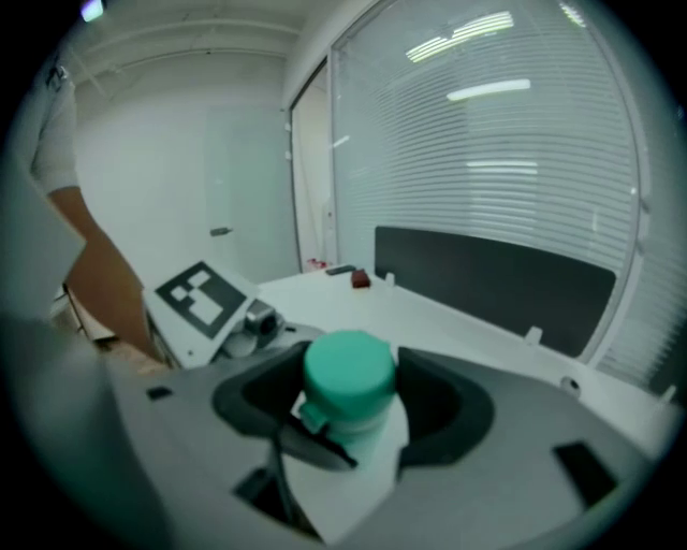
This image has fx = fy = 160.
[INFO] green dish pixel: no green dish visible
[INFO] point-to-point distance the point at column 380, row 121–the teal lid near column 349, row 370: 0.875 m
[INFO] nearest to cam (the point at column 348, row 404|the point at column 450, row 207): the point at column 348, row 404
